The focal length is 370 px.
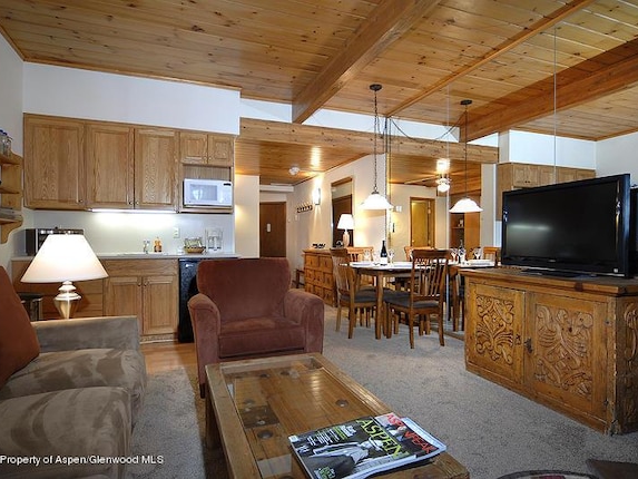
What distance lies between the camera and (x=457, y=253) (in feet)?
16.5

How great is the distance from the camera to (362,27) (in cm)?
306

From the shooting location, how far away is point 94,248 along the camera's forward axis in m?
4.15

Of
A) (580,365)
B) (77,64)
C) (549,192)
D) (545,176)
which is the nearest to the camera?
(580,365)

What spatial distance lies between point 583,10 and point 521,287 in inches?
88.5

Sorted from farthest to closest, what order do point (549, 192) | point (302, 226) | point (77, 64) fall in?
1. point (302, 226)
2. point (77, 64)
3. point (549, 192)

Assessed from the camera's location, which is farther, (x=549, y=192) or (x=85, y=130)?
(x=85, y=130)

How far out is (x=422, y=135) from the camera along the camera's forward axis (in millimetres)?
5721

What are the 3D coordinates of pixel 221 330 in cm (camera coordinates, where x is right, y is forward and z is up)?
(-66, 248, -61)

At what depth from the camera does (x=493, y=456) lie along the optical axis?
1.83 m

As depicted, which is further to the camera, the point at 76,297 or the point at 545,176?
the point at 545,176

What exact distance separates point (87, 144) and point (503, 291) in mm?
4141

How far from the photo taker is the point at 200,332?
238 centimetres

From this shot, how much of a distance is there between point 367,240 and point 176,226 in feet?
9.88

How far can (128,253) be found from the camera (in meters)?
4.17

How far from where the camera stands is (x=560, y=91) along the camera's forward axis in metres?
4.52

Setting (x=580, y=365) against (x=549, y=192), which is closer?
(x=580, y=365)

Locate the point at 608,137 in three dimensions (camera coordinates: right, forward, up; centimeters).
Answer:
(493, 640, 174)

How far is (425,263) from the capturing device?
3.75 metres

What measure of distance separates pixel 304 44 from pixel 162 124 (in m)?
1.85

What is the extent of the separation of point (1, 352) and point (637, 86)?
5.85m

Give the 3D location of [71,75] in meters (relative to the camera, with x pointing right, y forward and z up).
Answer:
(-2.56, 3.83, 1.70)

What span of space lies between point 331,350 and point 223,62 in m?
3.07
